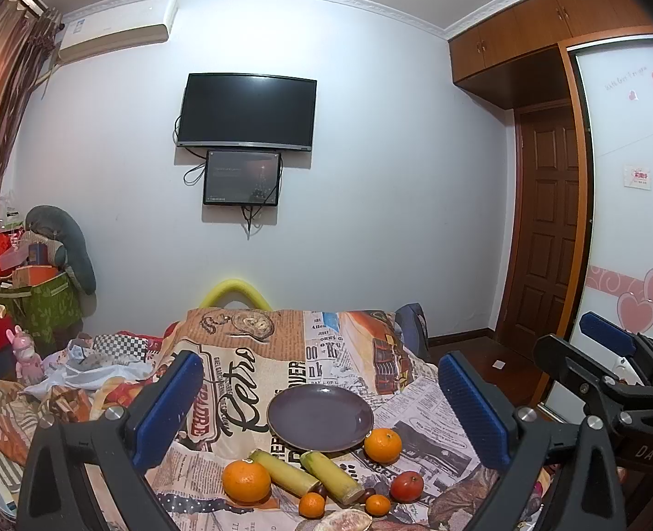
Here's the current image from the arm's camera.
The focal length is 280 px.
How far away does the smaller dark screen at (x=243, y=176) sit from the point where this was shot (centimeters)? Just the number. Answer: 135.1
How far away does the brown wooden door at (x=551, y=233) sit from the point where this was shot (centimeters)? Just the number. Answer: 159.5
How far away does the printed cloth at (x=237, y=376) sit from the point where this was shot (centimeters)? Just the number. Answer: 55.7
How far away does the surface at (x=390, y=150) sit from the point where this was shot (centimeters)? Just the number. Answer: 163.2
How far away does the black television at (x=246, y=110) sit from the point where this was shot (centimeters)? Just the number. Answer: 128.6
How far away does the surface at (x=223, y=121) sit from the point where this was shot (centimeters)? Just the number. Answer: 126.2
